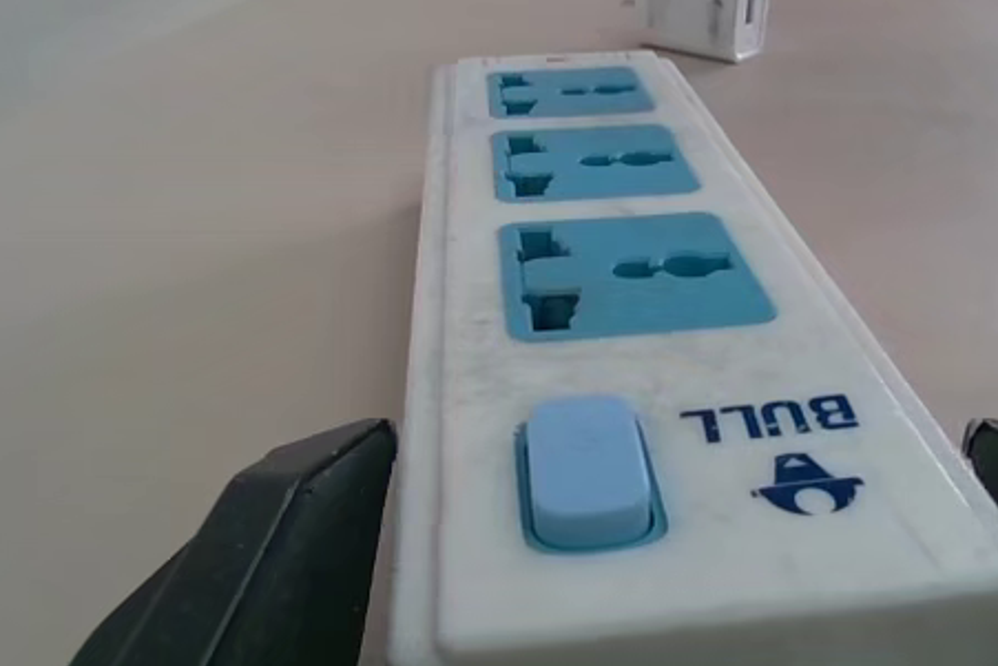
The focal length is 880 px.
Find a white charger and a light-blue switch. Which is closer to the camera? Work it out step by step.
White charger: at (700, 1), depth ≈ 30.5 cm
Light-blue switch: at (587, 470), depth ≈ 7.9 cm
Depths: 7.9 < 30.5
Closer: light-blue switch
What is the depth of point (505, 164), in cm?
15.2
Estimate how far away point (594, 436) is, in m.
0.083
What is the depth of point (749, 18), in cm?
30.9
